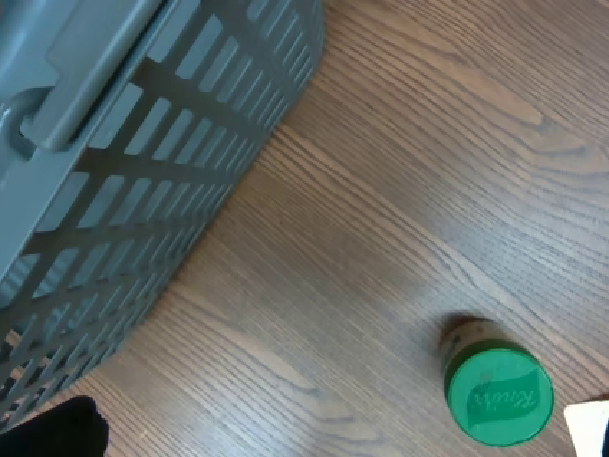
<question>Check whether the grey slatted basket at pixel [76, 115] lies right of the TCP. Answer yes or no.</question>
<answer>No</answer>
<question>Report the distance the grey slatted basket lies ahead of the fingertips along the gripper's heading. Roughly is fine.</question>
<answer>7 centimeters</answer>
